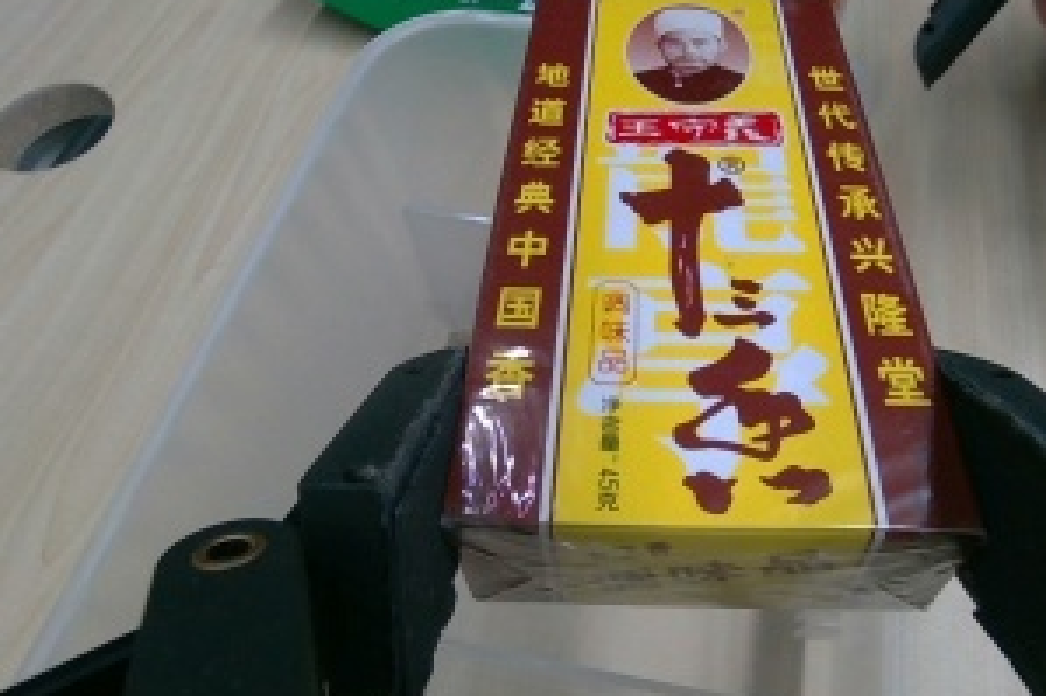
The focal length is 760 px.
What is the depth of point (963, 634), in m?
0.207
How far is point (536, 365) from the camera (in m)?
0.083
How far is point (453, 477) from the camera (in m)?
0.076
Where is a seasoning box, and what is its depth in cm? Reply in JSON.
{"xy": [708, 459], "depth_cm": 7.6}
